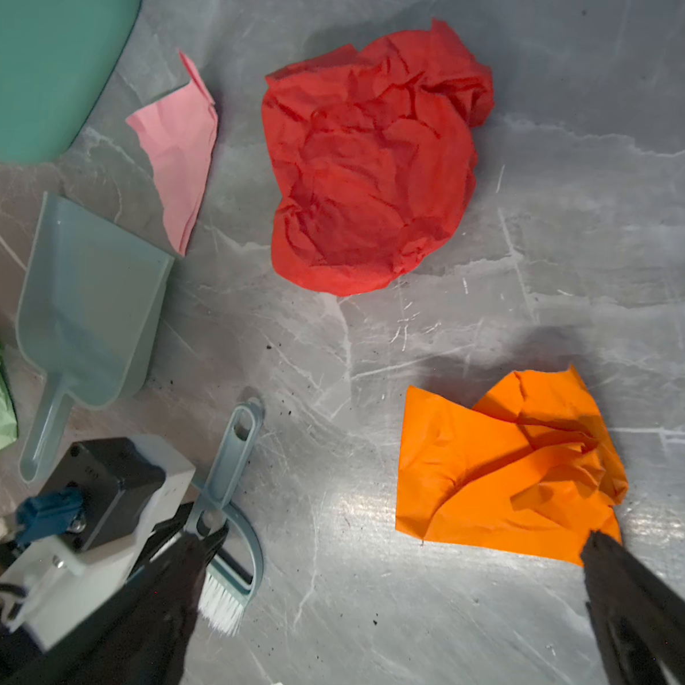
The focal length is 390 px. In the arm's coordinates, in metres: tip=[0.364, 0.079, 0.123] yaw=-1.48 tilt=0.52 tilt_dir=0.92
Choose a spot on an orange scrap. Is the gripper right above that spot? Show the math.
Orange scrap: at (505, 471)
Where the gripper would land: (465, 424)
Gap right in the image ≈ 0.018 m
Gap up in the image ≈ -0.018 m
Image right, in the arm's axes = (cos(yaw), sin(yaw)) = (cos(-1.48), sin(-1.48)) = (0.091, -0.996)
Image up, in the arm's axes = (-sin(yaw), cos(yaw)) = (0.996, 0.091)
Move = gap right × image right + gap up × image up = 0.018 × (0.091, -0.996) + (-0.018) × (0.996, 0.091) = (-0.016, -0.020) m
Target = tip + move = (0.364, 0.079) + (-0.016, -0.020) = (0.348, 0.059) m
Distance to move = √((-0.016)² + (-0.020)²) = 0.026 m
Lined up (within 0.02 m)? 0.026 ≥ 0.02, so no
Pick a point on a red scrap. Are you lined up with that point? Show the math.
Red scrap: at (368, 161)
Where the gripper would land: (465, 424)
Gap right in the image ≈ -0.045 m
Gap up in the image ≈ 0.113 m
Image right, in the arm's axes = (cos(yaw), sin(yaw)) = (cos(-1.48), sin(-1.48)) = (0.091, -0.996)
Image up, in the arm's axes = (-sin(yaw), cos(yaw)) = (0.996, 0.091)
Move = gap right × image right + gap up × image up = -0.045 × (0.091, -0.996) + 0.113 × (0.996, 0.091) = (0.108, 0.055) m
Target = tip + move = (0.364, 0.079) + (0.108, 0.055) = (0.472, 0.134) m
Distance to move = √(0.108² + 0.055²) = 0.121 m
Lined up (within 0.02 m)? 0.121 ≥ 0.02, so no
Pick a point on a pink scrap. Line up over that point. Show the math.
Pink scrap: at (180, 155)
Where the gripper would land: (465, 424)
Gap right in the image ≈ -0.183 m
Gap up in the image ≈ 0.134 m
Image right, in the arm's axes = (cos(yaw), sin(yaw)) = (cos(-1.48), sin(-1.48)) = (0.091, -0.996)
Image up, in the arm's axes = (-sin(yaw), cos(yaw)) = (0.996, 0.091)
Move = gap right × image right + gap up × image up = -0.183 × (0.091, -0.996) + 0.134 × (0.996, 0.091) = (0.117, 0.194) m
Target = tip + move = (0.364, 0.079) + (0.117, 0.194) = (0.481, 0.273) m
Distance to move = √(0.117² + 0.194²) = 0.227 m
Lined up before moving (within 0.02 m)? 0.227 ≥ 0.02, so no
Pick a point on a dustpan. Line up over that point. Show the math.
Dustpan: at (94, 299)
Where the gripper would land: (465, 424)
Gap right in the image ≈ -0.282 m
Gap up in the image ≈ 0.050 m
Image right, in the arm's axes = (cos(yaw), sin(yaw)) = (cos(-1.48), sin(-1.48)) = (0.091, -0.996)
Image up, in the arm's axes = (-sin(yaw), cos(yaw)) = (0.996, 0.091)
Move = gap right × image right + gap up × image up = -0.282 × (0.091, -0.996) + 0.050 × (0.996, 0.091) = (0.024, 0.285) m
Target = tip + move = (0.364, 0.079) + (0.024, 0.285) = (0.388, 0.364) m
Distance to move = √(0.024² + 0.285²) = 0.286 m
Lined up before moving (within 0.02 m)? 0.286 ≥ 0.02, so no
